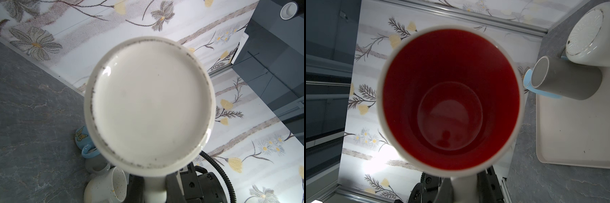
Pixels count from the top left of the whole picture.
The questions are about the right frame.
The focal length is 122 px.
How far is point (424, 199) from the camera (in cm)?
15.4
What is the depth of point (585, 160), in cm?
25.9
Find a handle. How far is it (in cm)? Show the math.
Position in the image: (463, 190)
Edges: (454, 195), (476, 193)
Span in pixels = √((476 − 454)² + (195 − 193)²) = 22 px
Actual span ≈ 1.2 cm
Distance = focal length × actual span ÷ span in pixels = 122 × 1.2 ÷ 22 = 6.7 cm
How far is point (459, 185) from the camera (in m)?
0.070
